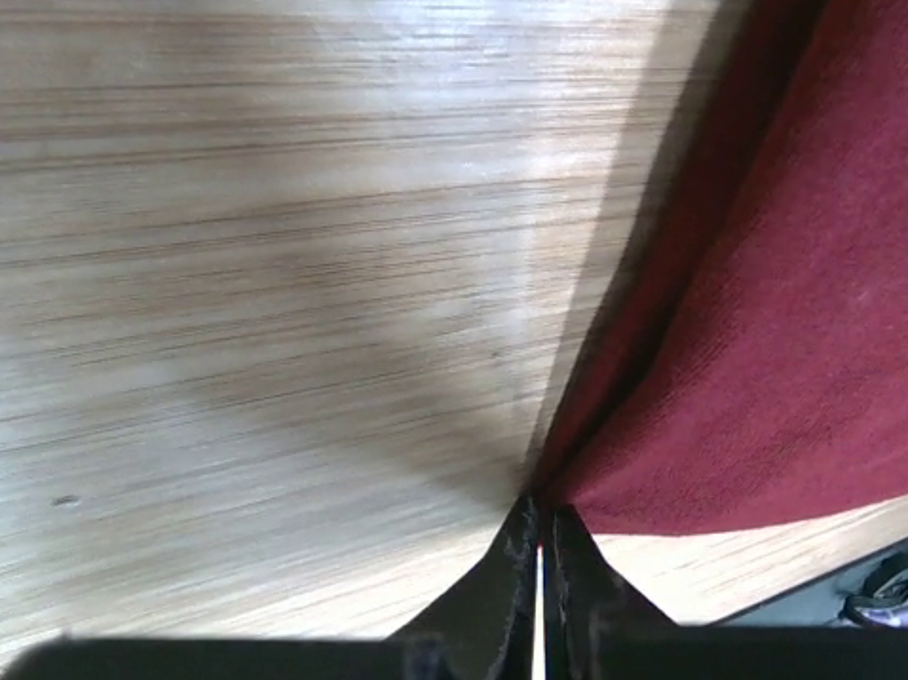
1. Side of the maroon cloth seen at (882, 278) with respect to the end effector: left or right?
Confirmed: right.
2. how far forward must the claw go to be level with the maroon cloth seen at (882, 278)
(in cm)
Something like 1.9 cm.
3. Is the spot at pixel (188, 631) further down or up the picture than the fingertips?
The spot at pixel (188, 631) is further down in the picture.
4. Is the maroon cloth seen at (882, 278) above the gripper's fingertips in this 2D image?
Yes.
